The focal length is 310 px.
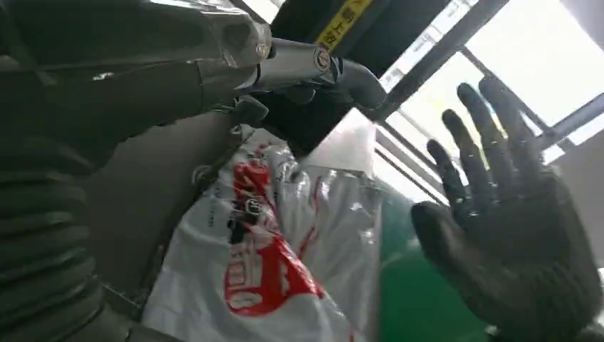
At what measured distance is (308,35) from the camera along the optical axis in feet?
1.473

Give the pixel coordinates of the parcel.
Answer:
(271,264)
